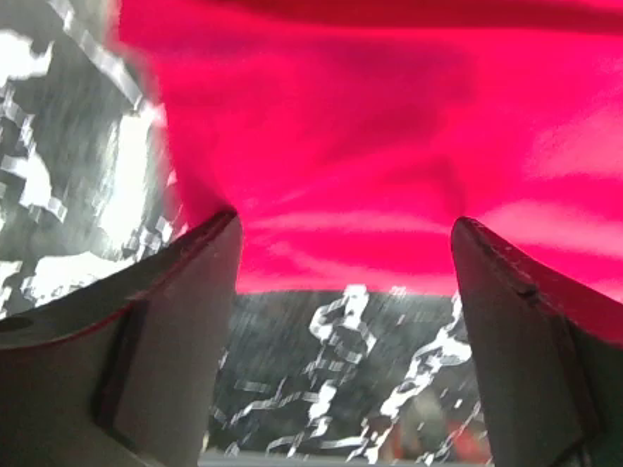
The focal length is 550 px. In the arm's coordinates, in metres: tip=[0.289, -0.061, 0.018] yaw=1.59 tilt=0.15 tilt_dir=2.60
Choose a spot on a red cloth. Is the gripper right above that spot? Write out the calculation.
Red cloth: pixel (516, 23)
Going straight down, the gripper lands at: (344, 222)
Offset right in the picture ≈ 0.035 m
Offset up in the picture ≈ 0.058 m
Picture right, in the arm's axes = (cos(yaw), sin(yaw)) = (cos(1.59), sin(1.59)) = (-0.019, 1.000)
Picture up, in the arm's axes = (-sin(yaw), cos(yaw)) = (-1.000, -0.019)
Move = offset right × picture right + offset up × picture up = 0.035 × (-0.019, 1.000) + 0.058 × (-1.000, -0.019) = (-0.059, 0.034) m
Goal = tip + move = (0.289, -0.061) + (-0.059, 0.034) = (0.230, -0.027) m
Distance to move = √((-0.059)² + 0.034²) = 0.068 m
Lined up (within 0.02 m)? 0.068 ≥ 0.02, so no
